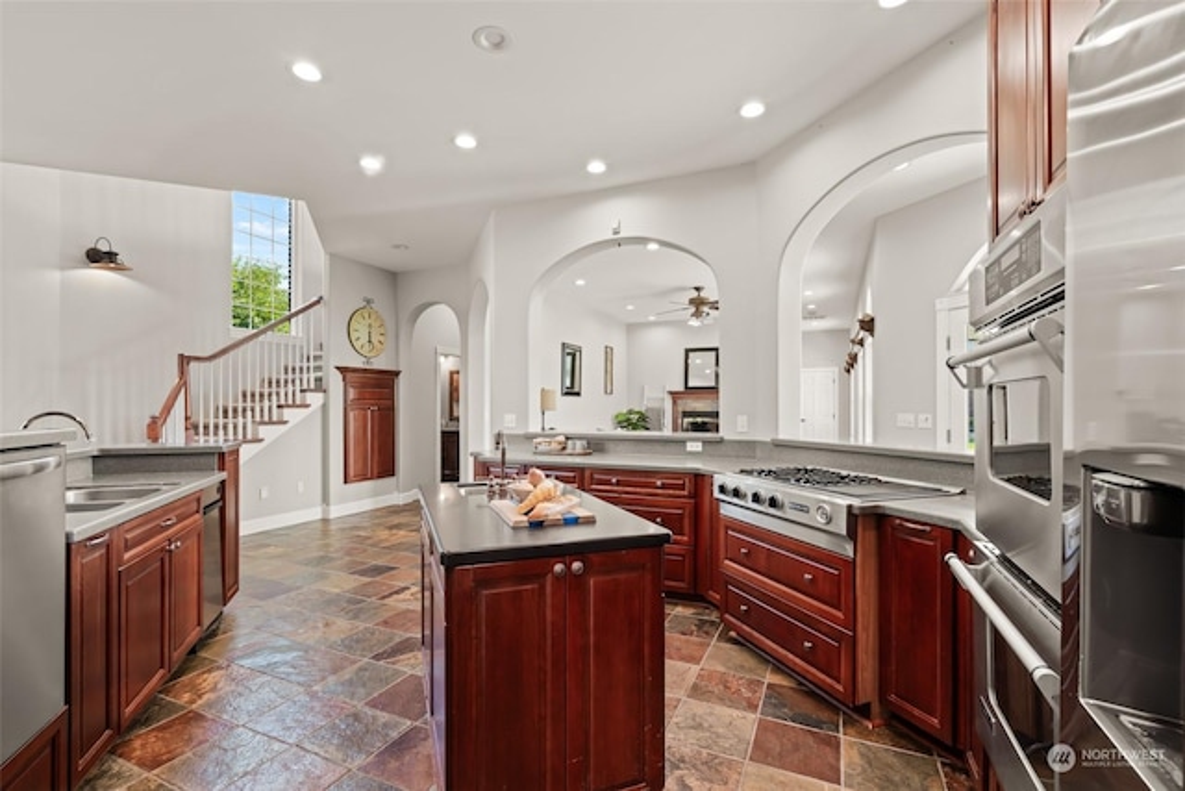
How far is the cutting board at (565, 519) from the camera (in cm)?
183.0
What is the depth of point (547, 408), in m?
4.617
